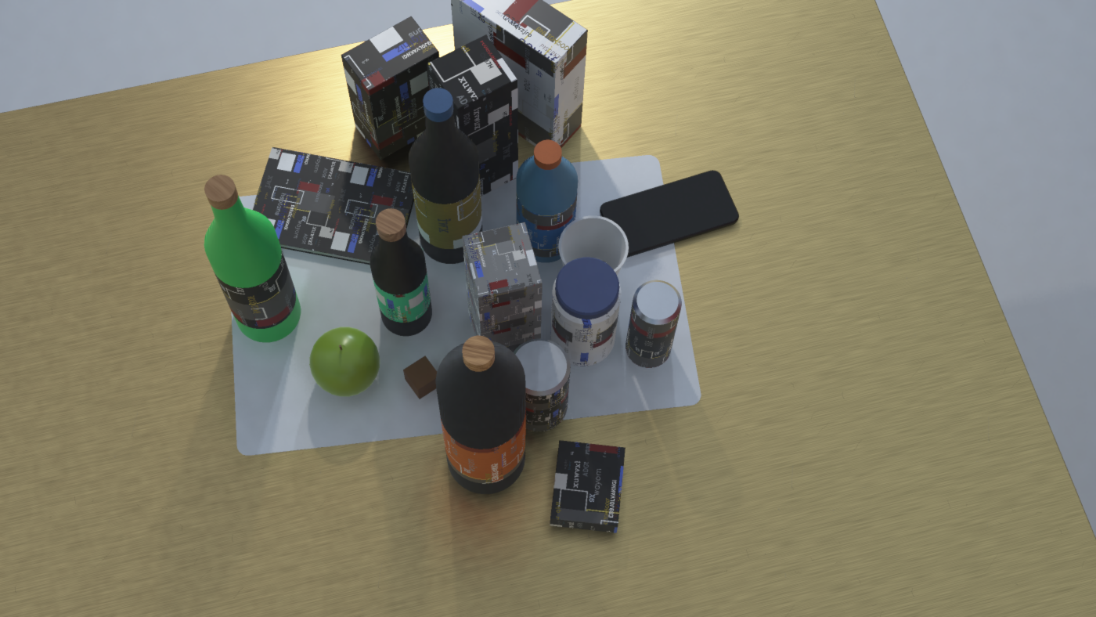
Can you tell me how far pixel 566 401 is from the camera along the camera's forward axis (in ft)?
5.331

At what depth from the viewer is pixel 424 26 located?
2712 mm

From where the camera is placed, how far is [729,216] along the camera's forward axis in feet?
5.803

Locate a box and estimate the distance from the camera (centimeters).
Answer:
[390,85], 167.9 centimeters

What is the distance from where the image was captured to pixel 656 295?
1.586 meters

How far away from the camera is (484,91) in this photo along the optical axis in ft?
5.214

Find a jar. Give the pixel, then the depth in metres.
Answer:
(585, 310), 1.564 metres

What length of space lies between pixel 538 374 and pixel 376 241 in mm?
307

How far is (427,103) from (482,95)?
116 millimetres

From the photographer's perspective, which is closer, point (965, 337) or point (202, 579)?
point (202, 579)

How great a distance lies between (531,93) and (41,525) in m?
0.733

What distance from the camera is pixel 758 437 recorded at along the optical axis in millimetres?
1664

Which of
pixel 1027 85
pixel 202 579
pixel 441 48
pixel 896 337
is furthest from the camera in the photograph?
pixel 1027 85

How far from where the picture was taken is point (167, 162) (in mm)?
1798

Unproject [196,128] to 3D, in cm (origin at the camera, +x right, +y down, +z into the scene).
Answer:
(-43.6, -22.4, 181.8)

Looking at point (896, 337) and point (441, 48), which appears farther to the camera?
point (441, 48)

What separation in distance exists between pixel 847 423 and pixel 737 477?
14.4cm

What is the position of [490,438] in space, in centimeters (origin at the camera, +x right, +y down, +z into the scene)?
(-5.7, 13.0, 146.3)

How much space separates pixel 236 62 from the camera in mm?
2673
